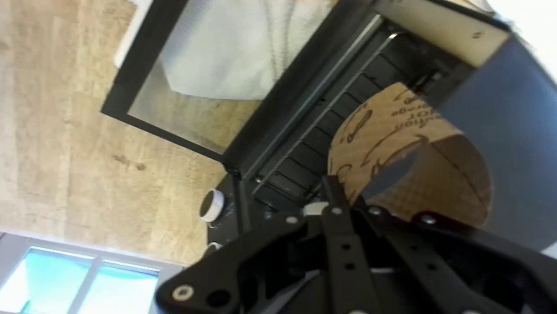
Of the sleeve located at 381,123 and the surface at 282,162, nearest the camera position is the sleeve located at 381,123.
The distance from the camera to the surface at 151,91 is 40 cm.
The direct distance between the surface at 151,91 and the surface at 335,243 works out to 37 cm.
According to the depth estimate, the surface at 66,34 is 37 cm from the camera.
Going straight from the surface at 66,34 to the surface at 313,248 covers 39 cm.
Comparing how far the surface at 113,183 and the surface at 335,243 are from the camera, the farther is the surface at 113,183.
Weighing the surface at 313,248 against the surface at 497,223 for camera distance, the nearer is the surface at 313,248.
